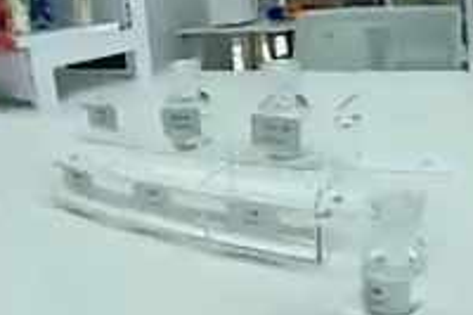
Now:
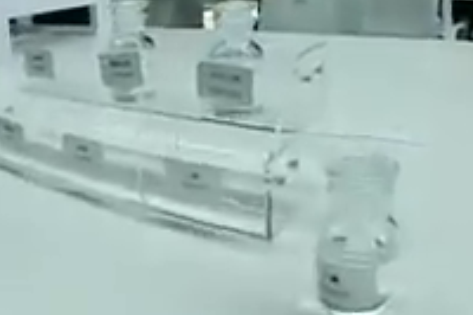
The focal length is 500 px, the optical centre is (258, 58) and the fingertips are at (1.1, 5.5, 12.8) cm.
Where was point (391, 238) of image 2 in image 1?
[420, 254]
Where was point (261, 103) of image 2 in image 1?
[308, 147]
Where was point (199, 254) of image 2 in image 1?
[256, 279]
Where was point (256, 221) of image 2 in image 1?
[308, 249]
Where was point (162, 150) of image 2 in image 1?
[223, 192]
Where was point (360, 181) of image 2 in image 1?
[396, 210]
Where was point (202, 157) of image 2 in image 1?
[259, 197]
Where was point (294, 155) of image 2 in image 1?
[339, 191]
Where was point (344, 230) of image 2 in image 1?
[383, 251]
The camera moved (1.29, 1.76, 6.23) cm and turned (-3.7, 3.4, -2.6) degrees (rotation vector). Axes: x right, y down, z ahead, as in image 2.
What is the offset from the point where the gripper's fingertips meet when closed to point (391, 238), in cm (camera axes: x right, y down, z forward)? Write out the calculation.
Match in image 1: (420, 254)
Lens distortion: too large to triangulate
Depth ≈ 25.0 cm
Right of the camera ≈ 7.1 cm
Down from the camera ≈ 9.6 cm
From the fingertips = (right, down, depth) − fingertips = (7.1, 9.6, 25.0) − (1.1, 5.5, 12.8) = (6.0, 4.1, 12.2) cm
Between the fingers? no
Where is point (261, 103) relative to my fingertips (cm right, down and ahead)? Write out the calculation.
Match in image 1: (308, 147)
Lens distortion: too large to triangulate
Depth ≈ 38.2 cm
Right of the camera = (x − centre x) × depth ÷ focal length = (261 − 258) × 38.2 ÷ 500 = 0.2 cm
Down from the camera = (y − centre y) × depth ÷ focal length = (103 − 58) × 38.2 ÷ 500 = 3.4 cm
From the fingertips = (right, down, depth) − fingertips = (0.2, 3.4, 38.2) − (1.1, 5.5, 12.8) = (-0.9, -2.1, 25.4) cm
Between the fingers? no
